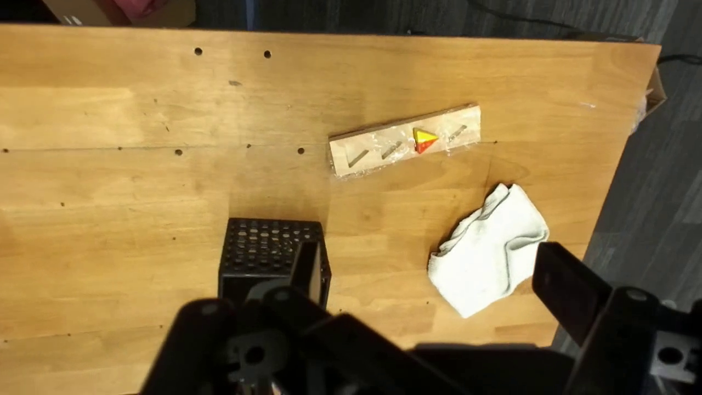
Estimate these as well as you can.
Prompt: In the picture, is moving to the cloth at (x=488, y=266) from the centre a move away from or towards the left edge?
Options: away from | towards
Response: away from

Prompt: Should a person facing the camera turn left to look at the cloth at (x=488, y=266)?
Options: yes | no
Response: yes

